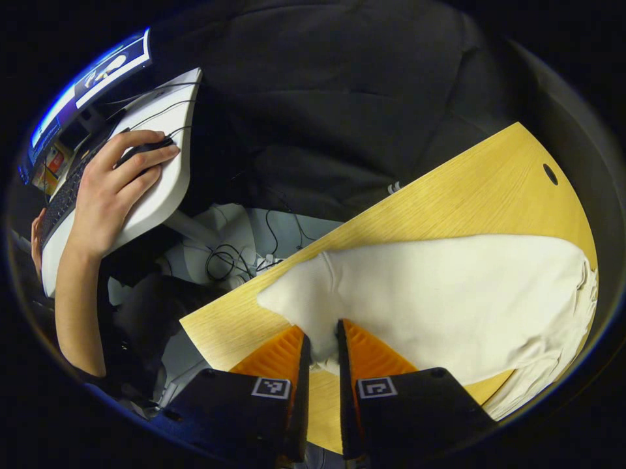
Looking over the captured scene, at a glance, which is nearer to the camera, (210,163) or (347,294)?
(347,294)

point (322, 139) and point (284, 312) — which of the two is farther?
point (322, 139)

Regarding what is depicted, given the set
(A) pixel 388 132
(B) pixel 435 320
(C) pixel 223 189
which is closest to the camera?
(B) pixel 435 320

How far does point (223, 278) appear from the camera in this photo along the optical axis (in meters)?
1.092

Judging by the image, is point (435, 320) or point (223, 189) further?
point (223, 189)

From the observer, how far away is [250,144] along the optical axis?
2.496 ft

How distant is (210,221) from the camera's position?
1.098m

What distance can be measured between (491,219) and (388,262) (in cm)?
13.9

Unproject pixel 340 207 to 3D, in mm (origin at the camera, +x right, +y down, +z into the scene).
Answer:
(147, -165, 1102)

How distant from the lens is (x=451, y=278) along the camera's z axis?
14.3 centimetres

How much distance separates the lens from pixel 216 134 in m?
0.659

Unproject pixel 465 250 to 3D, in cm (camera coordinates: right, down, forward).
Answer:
(13.5, 1.5, 14.9)

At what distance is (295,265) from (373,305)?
6.8 centimetres

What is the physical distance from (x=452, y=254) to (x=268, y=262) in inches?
40.28

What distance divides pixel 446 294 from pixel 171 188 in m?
0.282

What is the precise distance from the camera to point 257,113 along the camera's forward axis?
22.44 inches

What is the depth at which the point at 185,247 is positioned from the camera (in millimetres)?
1118

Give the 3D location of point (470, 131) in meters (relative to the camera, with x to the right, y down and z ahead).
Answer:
(0.539, -0.422, 0.487)

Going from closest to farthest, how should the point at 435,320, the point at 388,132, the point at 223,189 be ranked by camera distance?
1. the point at 435,320
2. the point at 388,132
3. the point at 223,189

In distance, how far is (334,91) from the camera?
462mm

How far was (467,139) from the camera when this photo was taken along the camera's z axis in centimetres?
53.5

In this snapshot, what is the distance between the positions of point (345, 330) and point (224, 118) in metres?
0.787

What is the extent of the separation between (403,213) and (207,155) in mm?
848
